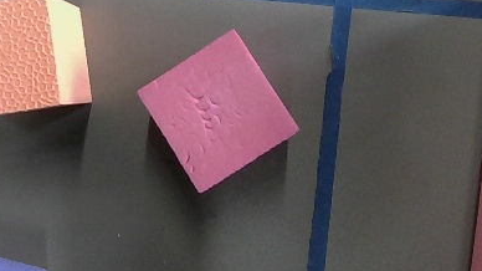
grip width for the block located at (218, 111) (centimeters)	6
